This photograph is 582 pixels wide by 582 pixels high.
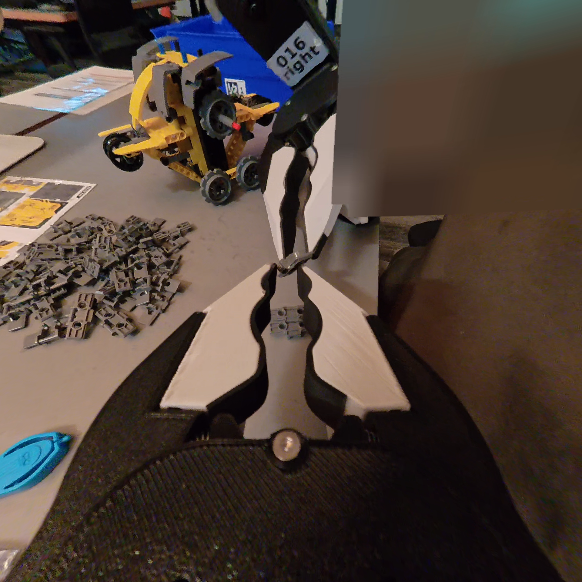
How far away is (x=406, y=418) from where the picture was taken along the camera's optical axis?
0.06 metres

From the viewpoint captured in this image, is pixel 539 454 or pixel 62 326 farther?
pixel 62 326

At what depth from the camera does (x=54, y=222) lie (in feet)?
0.92

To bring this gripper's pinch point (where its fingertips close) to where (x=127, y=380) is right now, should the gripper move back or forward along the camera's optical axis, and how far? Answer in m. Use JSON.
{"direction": "back", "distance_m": 0.082}

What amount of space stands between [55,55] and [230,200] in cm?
241.4

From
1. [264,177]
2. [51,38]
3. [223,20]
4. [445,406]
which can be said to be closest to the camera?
[445,406]

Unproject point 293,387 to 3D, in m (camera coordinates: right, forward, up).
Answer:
(0.002, 0.175, -0.069)

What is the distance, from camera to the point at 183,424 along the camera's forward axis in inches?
2.34

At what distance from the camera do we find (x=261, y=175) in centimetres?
20.1

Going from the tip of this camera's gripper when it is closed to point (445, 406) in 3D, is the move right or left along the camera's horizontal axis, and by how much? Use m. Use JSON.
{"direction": "right", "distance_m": 0.040}

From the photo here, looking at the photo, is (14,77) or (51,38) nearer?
(51,38)

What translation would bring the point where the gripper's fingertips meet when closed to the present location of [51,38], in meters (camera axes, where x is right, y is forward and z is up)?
(-1.425, 1.299, 1.488)

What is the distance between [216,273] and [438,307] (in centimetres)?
19.4

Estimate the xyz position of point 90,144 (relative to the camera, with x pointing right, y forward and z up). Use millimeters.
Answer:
(-326, 398, 239)

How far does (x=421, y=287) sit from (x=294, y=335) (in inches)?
4.50

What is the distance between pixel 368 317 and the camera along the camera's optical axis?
9.4 centimetres

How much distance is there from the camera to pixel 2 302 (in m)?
0.21

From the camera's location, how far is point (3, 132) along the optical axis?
1.377 ft

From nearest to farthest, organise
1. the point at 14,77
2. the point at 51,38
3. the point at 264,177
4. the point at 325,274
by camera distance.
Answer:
the point at 264,177 < the point at 325,274 < the point at 51,38 < the point at 14,77

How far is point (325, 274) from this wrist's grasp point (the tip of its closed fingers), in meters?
0.09

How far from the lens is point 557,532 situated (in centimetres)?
11.8

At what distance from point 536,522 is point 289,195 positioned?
0.758 ft

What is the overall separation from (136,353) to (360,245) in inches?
9.08

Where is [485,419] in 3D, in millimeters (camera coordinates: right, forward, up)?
(116, 145, -76)

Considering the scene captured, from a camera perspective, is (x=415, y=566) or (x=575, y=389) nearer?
(x=415, y=566)

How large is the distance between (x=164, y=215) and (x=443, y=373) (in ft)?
1.05

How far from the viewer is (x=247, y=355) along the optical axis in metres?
0.08
